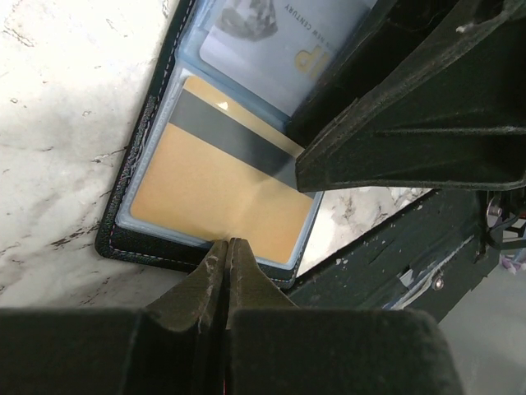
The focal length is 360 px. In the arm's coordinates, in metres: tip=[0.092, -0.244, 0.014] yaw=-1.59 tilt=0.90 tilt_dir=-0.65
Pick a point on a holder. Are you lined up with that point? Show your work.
Holder: pixel (140, 243)
Where the gripper would land if lowered straight down: (221, 242)
Error right in the picture ≈ -0.037 m
Error up in the picture ≈ 0.006 m
Picture right, in the arm's axes = (cos(yaw), sin(yaw)) = (cos(-1.59), sin(-1.59)) = (-0.019, -1.000)
Picture up, in the arm's axes = (-sin(yaw), cos(yaw)) = (1.000, -0.019)
Move = error right × picture right + error up × picture up = -0.037 × (-0.019, -1.000) + 0.006 × (1.000, -0.019) = (0.007, 0.037) m
Target = tip + move = (0.092, -0.244) + (0.007, 0.037) = (0.099, -0.207) m
Distance to move = √(0.007² + 0.037²) = 0.038 m
Lined up (within 0.02 m)? 0.038 ≥ 0.02, so no
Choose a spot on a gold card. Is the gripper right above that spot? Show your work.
Gold card: pixel (217, 193)
Where the gripper would land if lowered straight down: (221, 242)
Error right in the picture ≈ -0.004 m
Error up in the picture ≈ 0.022 m
Picture right, in the arm's axes = (cos(yaw), sin(yaw)) = (cos(-1.59), sin(-1.59)) = (-0.019, -1.000)
Picture up, in the arm's axes = (-sin(yaw), cos(yaw)) = (1.000, -0.019)
Move = error right × picture right + error up × picture up = -0.004 × (-0.019, -1.000) + 0.022 × (1.000, -0.019) = (0.022, 0.004) m
Target = tip + move = (0.092, -0.244) + (0.022, 0.004) = (0.114, -0.240) m
Distance to move = √(0.022² + 0.004²) = 0.022 m
Lined up (within 0.02 m)? 0.022 ≥ 0.02, so no
